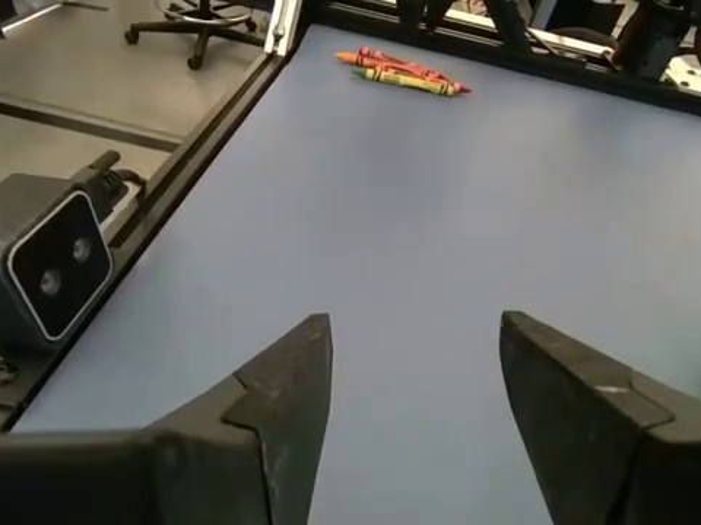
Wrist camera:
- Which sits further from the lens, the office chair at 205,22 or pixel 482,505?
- the office chair at 205,22
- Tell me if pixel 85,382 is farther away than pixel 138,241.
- no
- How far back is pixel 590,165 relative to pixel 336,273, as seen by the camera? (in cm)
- 12.9 cm
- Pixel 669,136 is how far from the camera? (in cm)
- 44.0 cm
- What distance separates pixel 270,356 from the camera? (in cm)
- 8.2 cm
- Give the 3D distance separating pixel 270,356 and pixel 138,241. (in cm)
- 17.4 cm
